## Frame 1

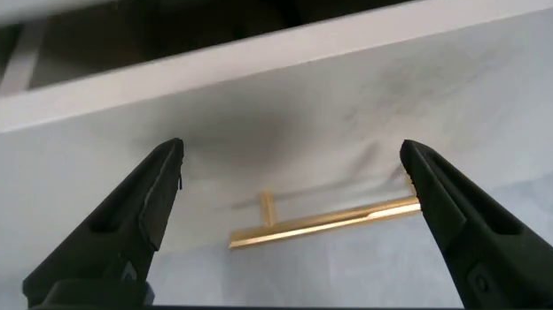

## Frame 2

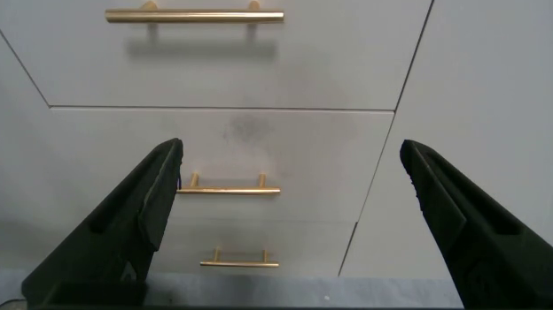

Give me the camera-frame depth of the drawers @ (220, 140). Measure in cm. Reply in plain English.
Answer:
It's roughly 38.4 centimeters from the lens.
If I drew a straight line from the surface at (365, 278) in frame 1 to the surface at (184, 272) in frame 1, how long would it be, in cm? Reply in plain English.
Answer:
approx 39.8 centimeters
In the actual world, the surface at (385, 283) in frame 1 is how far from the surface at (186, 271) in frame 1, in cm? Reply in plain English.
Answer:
Roughly 43.3 centimeters in a straight line.
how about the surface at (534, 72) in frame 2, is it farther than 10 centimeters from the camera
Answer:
yes
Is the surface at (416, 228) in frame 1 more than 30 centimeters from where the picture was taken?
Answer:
yes
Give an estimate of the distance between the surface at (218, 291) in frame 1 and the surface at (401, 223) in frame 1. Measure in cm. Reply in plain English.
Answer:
That's roughly 42.3 centimeters.
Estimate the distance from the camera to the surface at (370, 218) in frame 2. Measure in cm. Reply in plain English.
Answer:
Somewhere near 53.1 centimeters.
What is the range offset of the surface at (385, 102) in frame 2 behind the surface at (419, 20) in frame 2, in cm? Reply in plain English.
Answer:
6.8 centimeters.
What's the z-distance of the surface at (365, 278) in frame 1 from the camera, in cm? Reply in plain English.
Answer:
Estimated at 59.1 centimeters.
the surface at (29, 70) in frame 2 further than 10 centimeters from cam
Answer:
yes
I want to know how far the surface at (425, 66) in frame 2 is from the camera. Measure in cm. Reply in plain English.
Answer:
It's about 31.4 centimeters away.
